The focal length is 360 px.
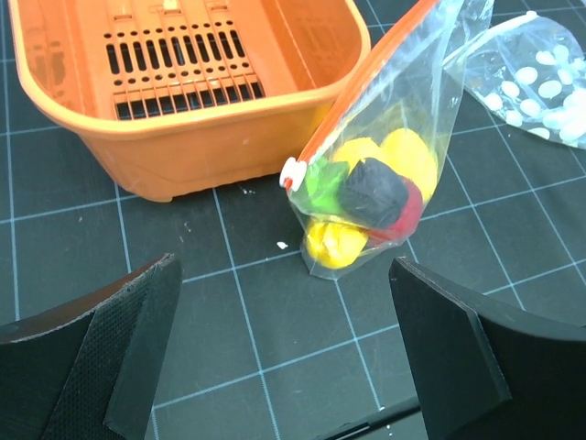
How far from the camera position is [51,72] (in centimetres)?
29.7

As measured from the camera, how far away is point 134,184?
0.34m

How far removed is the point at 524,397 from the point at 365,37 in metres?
0.31

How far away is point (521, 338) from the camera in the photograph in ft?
0.22

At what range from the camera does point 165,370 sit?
339mm

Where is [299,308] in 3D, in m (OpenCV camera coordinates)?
(0.006, 0.092, 0.382)

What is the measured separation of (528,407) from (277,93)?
442 mm

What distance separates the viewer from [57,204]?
380 millimetres

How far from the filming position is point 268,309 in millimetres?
377

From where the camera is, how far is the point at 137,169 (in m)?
0.31

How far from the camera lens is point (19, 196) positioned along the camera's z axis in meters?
0.38

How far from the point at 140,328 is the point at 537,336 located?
102 mm

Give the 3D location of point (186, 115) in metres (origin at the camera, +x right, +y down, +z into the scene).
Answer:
(-0.075, -0.075, 0.250)

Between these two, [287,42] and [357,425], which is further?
[287,42]

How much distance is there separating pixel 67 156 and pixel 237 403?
325 mm

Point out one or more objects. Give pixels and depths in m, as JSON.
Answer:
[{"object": "food", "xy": [371, 191], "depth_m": 0.289}, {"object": "zip-top bag", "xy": [417, 82], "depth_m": 0.310}, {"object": "basket", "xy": [201, 137], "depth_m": 0.284}, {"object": "smooth orange-red plastic zipper", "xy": [366, 81], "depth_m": 0.221}]

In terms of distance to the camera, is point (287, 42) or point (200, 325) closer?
point (200, 325)

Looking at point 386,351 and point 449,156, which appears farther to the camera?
point 449,156
